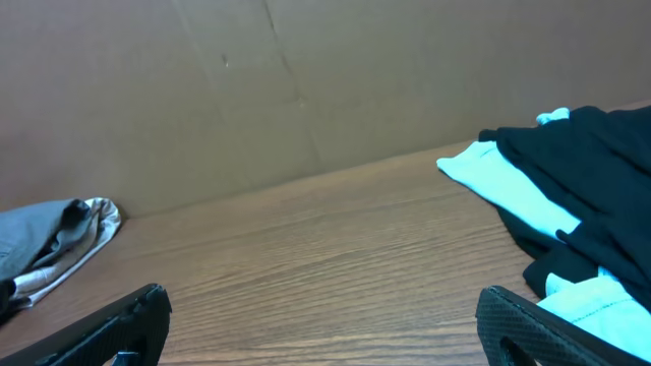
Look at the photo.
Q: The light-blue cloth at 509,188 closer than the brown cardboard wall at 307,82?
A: Yes
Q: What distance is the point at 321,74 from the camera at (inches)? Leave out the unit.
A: 22.9
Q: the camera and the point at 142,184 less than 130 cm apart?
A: Yes
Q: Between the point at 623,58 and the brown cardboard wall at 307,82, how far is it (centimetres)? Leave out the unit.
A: 52.3
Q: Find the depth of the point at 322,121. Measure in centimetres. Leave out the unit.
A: 61.8
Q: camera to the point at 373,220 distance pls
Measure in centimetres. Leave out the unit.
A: 46.1
